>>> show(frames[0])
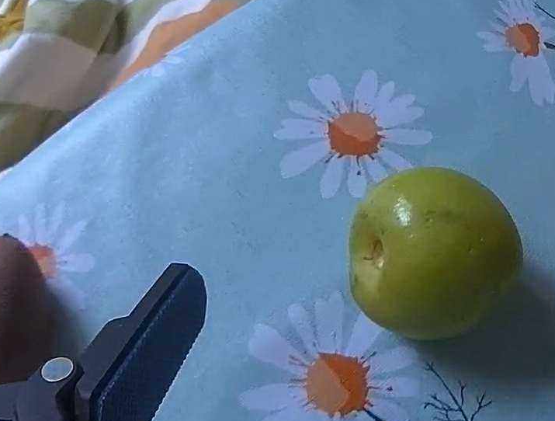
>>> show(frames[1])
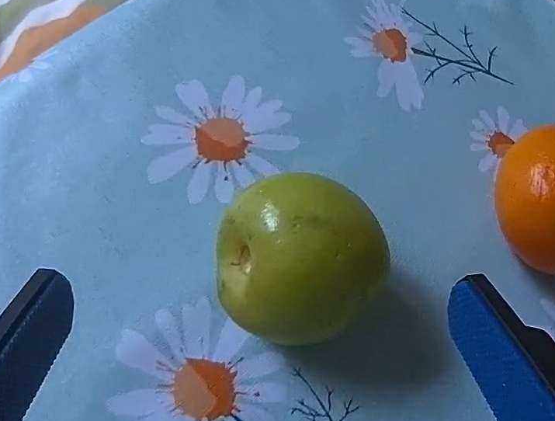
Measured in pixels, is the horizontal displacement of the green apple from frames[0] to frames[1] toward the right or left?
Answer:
left
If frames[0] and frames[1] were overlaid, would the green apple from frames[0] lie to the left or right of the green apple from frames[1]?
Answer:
right
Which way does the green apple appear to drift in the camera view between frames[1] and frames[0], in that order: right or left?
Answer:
right
